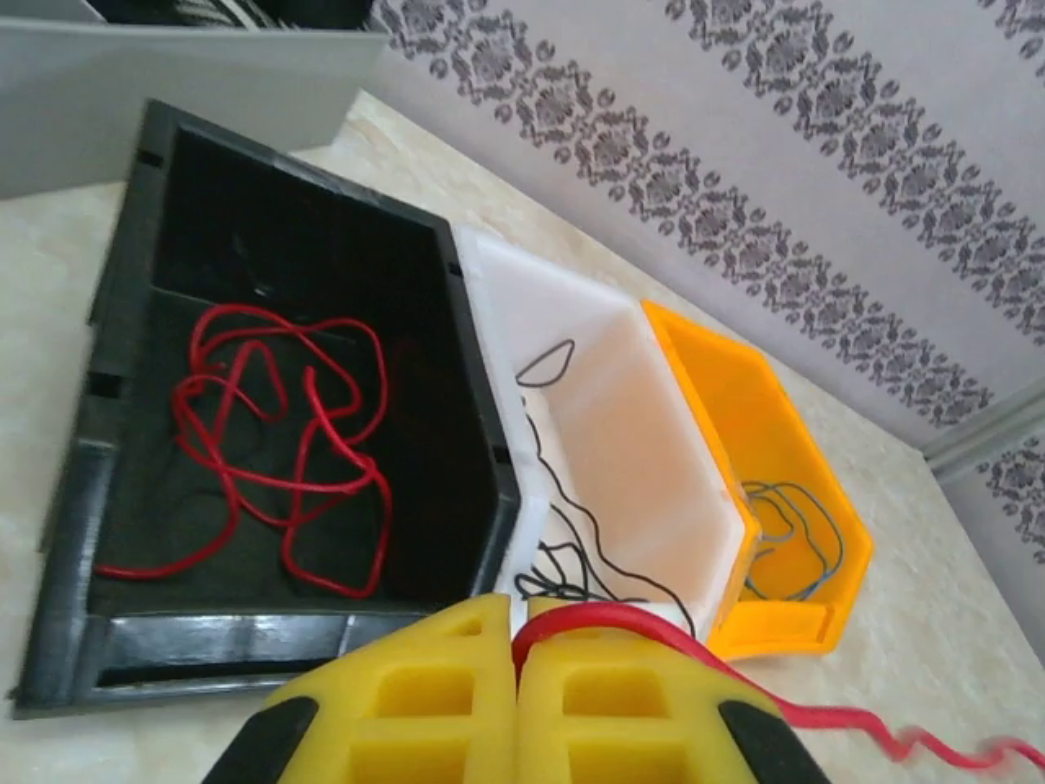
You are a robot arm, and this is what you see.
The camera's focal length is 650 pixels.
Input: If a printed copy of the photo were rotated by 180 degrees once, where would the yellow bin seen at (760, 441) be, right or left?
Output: left
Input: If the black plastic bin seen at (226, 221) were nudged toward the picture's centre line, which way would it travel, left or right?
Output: right
